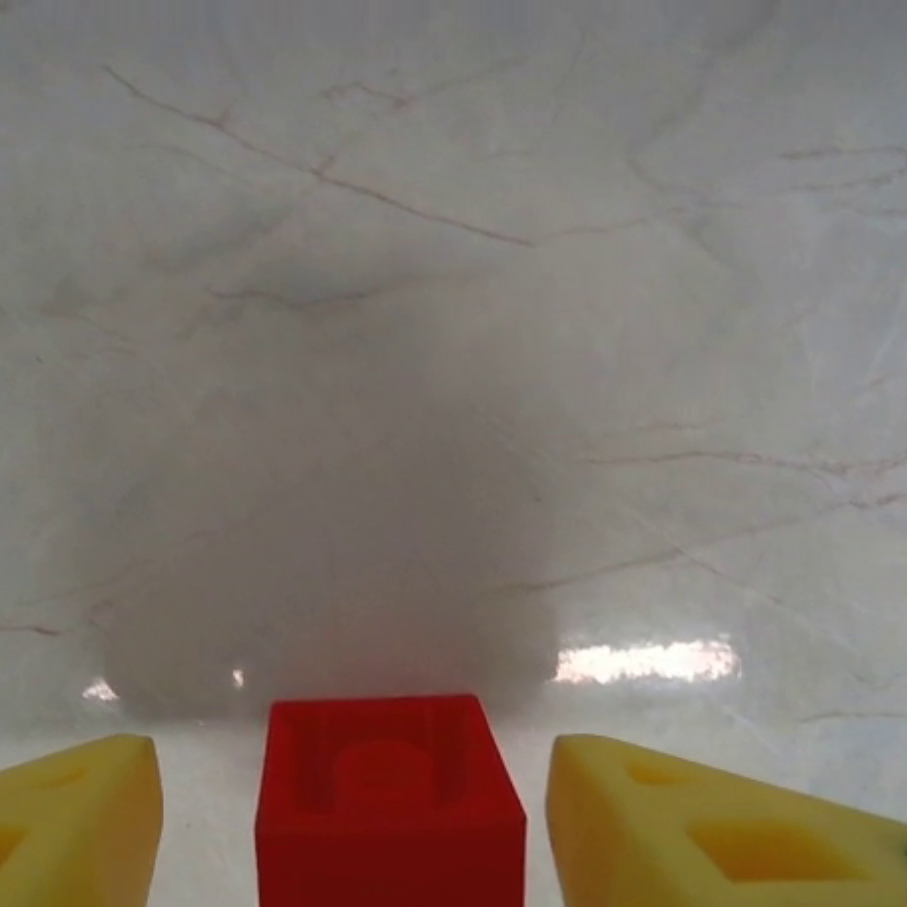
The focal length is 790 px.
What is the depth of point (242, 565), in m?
0.115
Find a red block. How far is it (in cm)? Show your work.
Location: (391, 822)
Edge pixels: (256, 826), (525, 826)
Size in pixels = 525 - 256 = 269 px
Actual size ≈ 3.1 cm
Depth = focal length * actual size / size in pixels = 790 * 3.1 / 269 = 9.1 cm
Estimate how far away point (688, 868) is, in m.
0.061
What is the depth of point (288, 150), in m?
0.104
